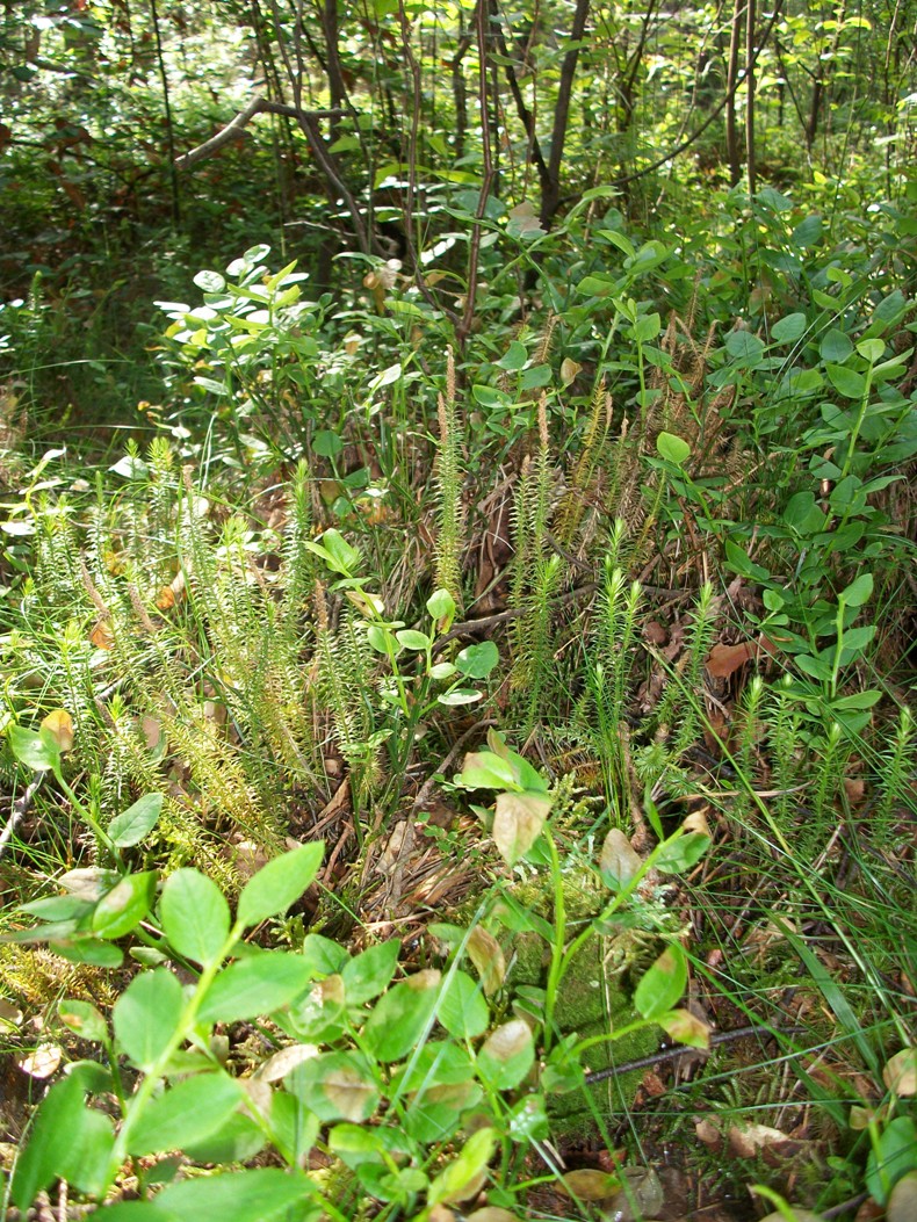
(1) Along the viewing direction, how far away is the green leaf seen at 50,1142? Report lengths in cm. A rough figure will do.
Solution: Approximately 29 cm.
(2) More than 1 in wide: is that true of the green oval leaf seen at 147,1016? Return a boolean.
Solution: False
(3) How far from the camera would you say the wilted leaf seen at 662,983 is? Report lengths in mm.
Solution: Roughly 333 mm from the viewpoint.
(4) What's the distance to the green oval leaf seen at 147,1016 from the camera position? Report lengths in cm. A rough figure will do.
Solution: Close to 29 cm.
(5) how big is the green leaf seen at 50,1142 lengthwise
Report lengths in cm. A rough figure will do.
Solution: That's around 3 cm.
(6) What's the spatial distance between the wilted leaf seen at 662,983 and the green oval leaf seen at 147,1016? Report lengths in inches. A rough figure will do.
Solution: They're about 5 in apart.
